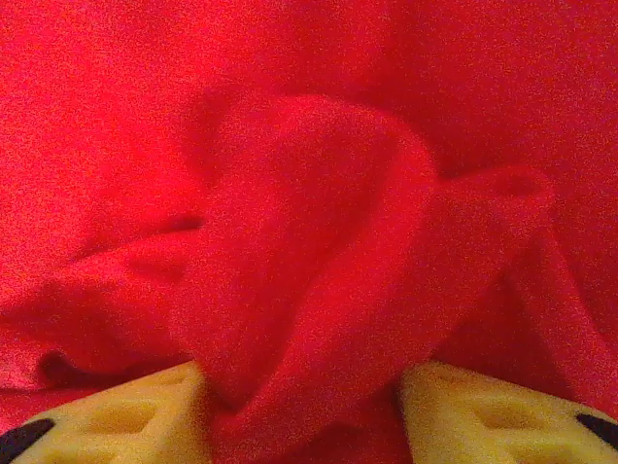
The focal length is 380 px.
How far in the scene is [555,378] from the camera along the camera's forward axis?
78 mm

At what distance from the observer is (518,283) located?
0.07 m

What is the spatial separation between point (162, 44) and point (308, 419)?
9.0cm

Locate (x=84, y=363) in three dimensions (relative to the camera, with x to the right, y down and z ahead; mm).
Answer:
(-58, 34, 96)

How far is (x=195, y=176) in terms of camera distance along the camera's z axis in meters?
0.09

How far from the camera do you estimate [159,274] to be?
91 millimetres

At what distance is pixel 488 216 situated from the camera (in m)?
0.07

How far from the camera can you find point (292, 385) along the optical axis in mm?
71

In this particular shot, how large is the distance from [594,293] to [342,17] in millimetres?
74

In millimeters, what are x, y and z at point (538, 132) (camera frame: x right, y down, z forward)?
(44, -19, 72)

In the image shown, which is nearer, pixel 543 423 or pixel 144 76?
pixel 543 423

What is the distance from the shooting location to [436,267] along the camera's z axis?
0.07 metres

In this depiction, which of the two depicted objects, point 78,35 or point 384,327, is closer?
point 384,327

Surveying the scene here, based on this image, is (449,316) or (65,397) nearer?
(449,316)

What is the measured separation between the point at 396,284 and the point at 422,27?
0.164ft

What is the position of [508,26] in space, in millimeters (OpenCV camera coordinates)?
(37, -38, 70)

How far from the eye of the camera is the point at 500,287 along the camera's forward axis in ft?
0.25

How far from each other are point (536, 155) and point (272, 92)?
5.5cm

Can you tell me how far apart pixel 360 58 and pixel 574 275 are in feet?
0.20

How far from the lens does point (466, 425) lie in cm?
6.1

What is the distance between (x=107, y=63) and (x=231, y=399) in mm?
86
